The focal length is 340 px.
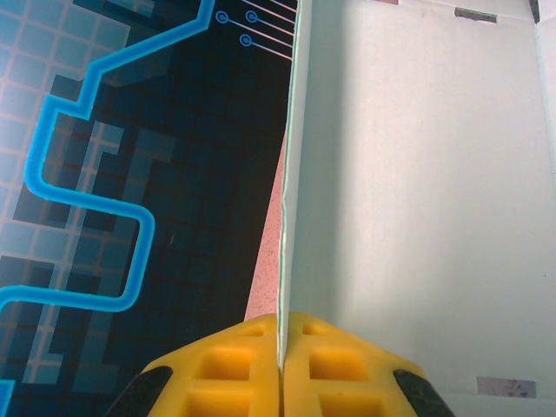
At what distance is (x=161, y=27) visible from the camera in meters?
0.435

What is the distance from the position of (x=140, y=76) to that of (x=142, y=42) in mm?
46

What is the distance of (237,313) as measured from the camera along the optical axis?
458 millimetres

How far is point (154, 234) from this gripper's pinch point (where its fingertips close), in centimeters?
36.8

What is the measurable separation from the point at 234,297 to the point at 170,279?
88 mm

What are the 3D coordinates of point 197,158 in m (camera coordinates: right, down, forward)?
(-0.106, -0.065, 0.446)

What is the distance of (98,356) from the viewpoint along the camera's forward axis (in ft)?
1.314

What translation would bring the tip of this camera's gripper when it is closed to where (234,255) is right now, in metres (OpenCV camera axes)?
(-0.059, 0.031, 0.366)

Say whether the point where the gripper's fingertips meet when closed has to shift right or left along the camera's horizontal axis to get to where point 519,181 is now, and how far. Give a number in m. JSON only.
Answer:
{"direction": "right", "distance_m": 0.092}

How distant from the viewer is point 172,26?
44.0cm

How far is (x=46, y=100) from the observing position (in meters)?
0.390

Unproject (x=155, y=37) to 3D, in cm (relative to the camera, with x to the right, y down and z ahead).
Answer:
(-15.8, -21.9, 43.2)

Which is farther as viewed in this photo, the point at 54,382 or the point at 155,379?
the point at 54,382

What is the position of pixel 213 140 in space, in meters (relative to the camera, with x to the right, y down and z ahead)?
(-0.087, -0.091, 0.454)

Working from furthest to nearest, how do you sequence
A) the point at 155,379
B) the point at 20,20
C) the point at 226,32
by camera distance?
the point at 226,32, the point at 20,20, the point at 155,379

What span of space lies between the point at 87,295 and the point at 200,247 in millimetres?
143

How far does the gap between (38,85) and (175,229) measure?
0.748 feet

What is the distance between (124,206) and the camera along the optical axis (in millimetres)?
415

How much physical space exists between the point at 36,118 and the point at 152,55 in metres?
0.156

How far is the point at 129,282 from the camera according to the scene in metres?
0.415

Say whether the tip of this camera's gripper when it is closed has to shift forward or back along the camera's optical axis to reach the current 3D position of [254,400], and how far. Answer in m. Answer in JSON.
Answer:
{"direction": "back", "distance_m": 0.038}

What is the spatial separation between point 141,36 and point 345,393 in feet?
1.586

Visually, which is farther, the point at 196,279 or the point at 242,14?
the point at 242,14

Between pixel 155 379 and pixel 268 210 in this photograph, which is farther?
pixel 268 210

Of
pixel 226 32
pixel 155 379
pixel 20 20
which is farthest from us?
pixel 226 32

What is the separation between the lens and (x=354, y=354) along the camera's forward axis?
2.71 inches

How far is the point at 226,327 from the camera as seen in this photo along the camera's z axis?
0.452 metres
